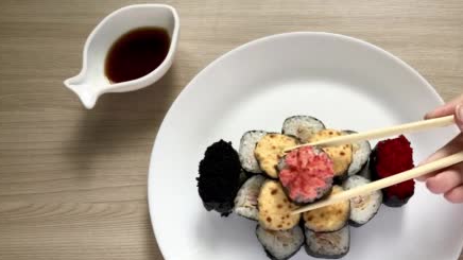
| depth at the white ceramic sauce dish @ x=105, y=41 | 503 mm. |
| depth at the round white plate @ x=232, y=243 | 485 mm. |
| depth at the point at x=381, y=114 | 505 mm. |
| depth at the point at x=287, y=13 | 527 mm. |
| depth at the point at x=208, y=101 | 494 mm. |
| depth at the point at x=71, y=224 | 505 mm. |
